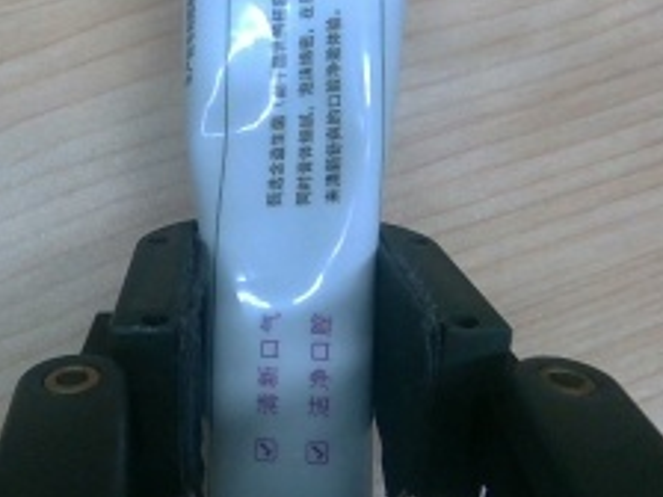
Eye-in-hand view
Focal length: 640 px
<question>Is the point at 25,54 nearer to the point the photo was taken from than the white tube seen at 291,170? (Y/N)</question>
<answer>N.</answer>
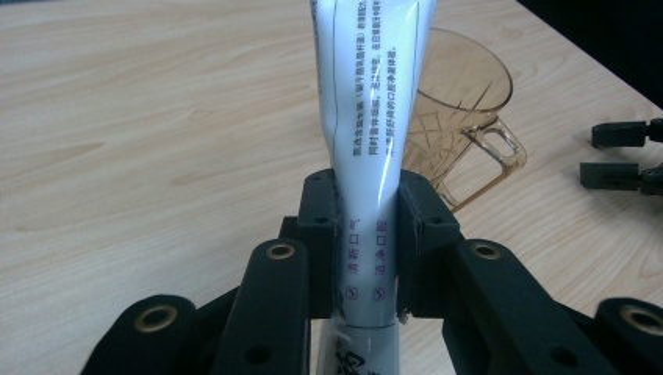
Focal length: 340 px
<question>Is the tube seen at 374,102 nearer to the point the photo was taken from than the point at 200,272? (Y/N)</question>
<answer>Y.</answer>
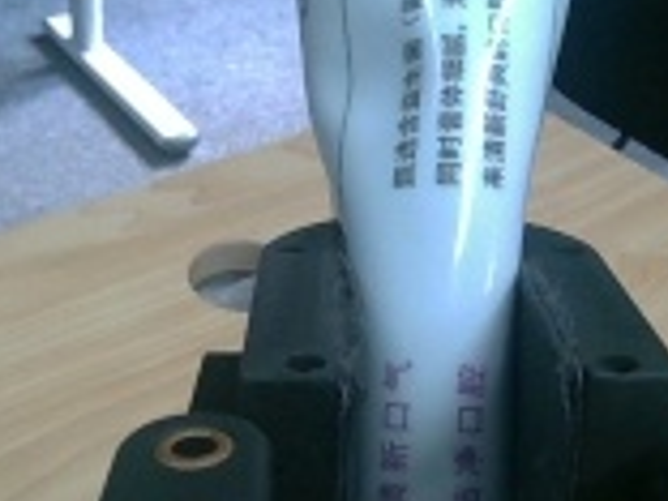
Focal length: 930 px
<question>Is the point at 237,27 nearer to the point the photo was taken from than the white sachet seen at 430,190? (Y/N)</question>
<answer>N.</answer>
